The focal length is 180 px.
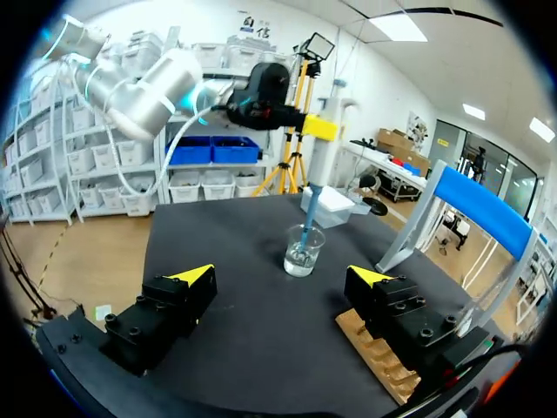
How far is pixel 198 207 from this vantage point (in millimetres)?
483

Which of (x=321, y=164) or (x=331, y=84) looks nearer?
(x=321, y=164)

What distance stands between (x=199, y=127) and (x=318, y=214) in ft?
6.154

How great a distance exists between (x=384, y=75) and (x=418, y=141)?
221.4cm

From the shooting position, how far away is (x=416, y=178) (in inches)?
62.86

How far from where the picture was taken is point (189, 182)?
5.826ft

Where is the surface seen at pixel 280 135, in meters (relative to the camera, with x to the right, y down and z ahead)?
(-0.020, -0.824, 2.126)

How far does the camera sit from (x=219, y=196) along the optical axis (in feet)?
5.452

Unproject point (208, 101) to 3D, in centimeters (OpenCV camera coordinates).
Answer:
(-13.3, -18.4, 27.5)

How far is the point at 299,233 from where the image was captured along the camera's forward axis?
0.329m

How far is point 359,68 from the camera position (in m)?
2.125

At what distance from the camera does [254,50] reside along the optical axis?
3.859 ft

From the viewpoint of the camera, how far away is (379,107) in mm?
2647

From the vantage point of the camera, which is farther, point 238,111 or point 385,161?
point 385,161

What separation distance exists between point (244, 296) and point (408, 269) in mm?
396

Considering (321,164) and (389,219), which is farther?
(389,219)

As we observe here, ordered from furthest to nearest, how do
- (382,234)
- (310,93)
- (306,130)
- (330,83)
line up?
(330,83) > (310,93) > (382,234) > (306,130)

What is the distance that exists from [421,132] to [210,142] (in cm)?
490.4

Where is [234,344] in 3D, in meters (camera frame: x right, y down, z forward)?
(-0.067, 0.196, 0.194)

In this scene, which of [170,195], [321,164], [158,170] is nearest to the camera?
[321,164]

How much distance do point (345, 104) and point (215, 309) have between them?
1.124 feet

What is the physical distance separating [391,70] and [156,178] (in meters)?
4.081

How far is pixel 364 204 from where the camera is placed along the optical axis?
584 mm
